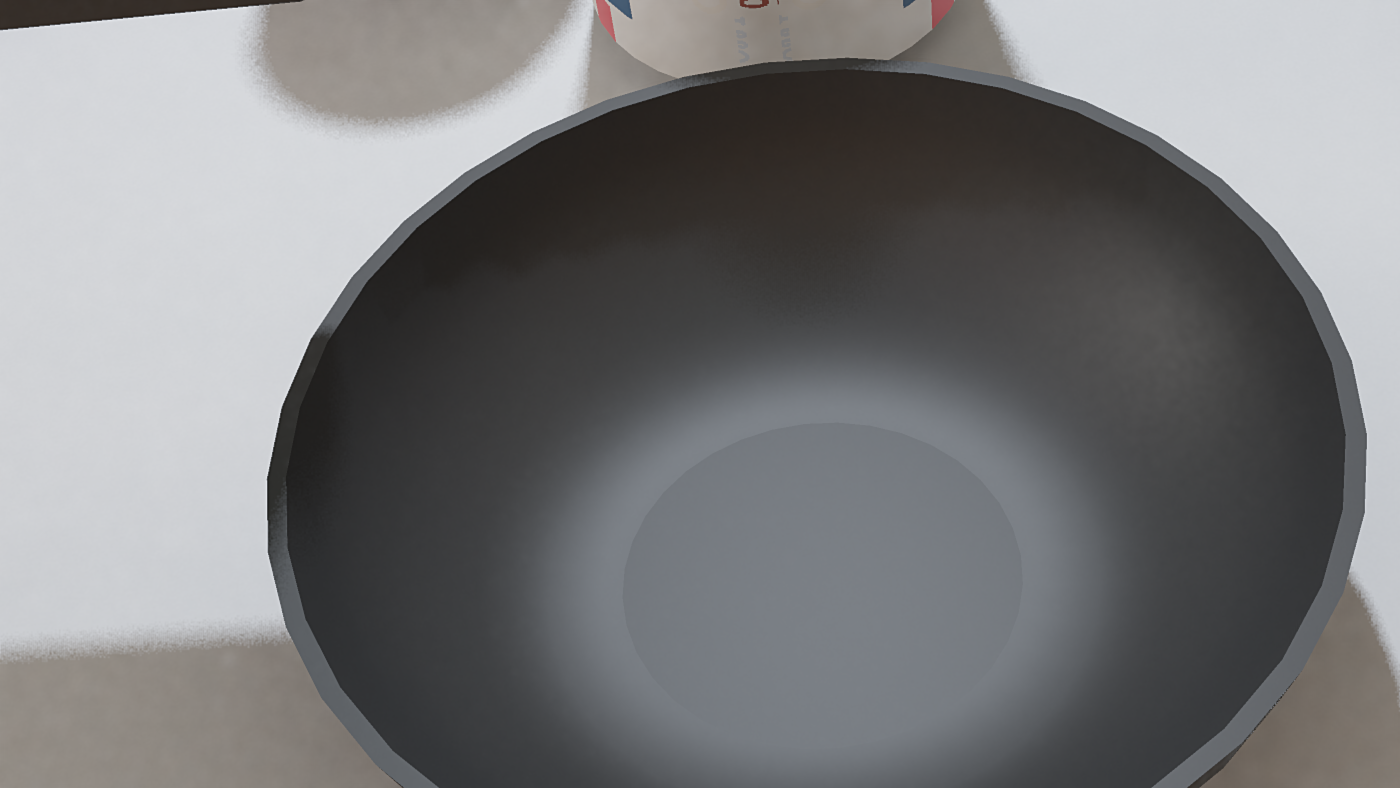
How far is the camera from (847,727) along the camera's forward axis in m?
0.35

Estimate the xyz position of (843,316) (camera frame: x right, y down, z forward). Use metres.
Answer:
(0.026, -0.014, 0.398)

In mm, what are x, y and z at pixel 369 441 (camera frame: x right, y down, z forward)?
(-54, 8, 365)

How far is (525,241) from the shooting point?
389 mm

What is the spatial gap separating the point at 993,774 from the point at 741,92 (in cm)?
12.8

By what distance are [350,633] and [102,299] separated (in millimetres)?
128

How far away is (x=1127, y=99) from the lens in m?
0.44

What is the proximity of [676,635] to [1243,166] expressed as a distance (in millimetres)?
148

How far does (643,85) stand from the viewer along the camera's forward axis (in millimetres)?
458

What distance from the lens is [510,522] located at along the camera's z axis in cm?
37.6

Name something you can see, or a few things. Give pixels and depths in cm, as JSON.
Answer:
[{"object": "bowl", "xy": [819, 451], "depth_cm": 38.5}]

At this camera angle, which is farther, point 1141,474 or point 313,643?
point 1141,474

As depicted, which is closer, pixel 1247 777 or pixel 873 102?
pixel 1247 777

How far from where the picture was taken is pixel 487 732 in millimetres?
342

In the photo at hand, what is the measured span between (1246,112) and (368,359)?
18.0 centimetres

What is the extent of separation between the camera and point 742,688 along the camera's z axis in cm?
35.6

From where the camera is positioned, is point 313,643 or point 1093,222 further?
point 1093,222

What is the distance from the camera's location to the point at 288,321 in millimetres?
425
